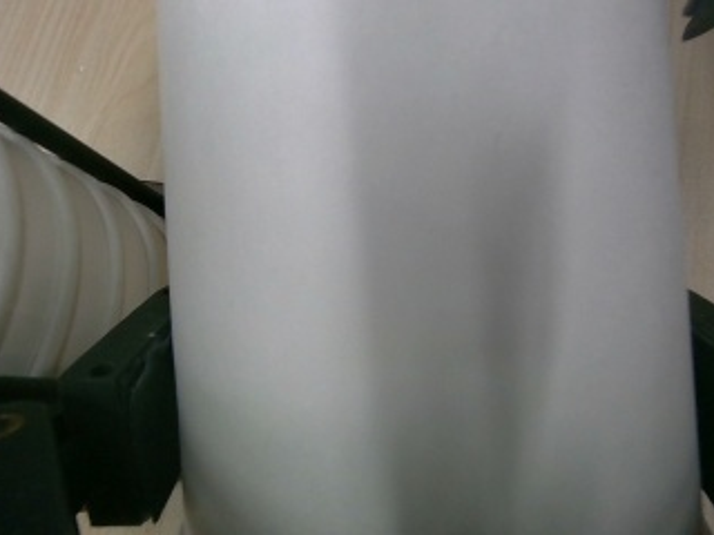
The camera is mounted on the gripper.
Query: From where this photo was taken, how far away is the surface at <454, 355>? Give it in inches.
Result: 2 inches.
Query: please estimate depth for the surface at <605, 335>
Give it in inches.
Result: 2 inches.
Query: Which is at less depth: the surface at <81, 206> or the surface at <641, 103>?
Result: The surface at <641, 103>.
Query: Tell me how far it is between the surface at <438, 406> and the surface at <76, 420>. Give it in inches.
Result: 2 inches.
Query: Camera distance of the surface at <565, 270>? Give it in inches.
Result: 2 inches.
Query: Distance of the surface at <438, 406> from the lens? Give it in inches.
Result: 2 inches.
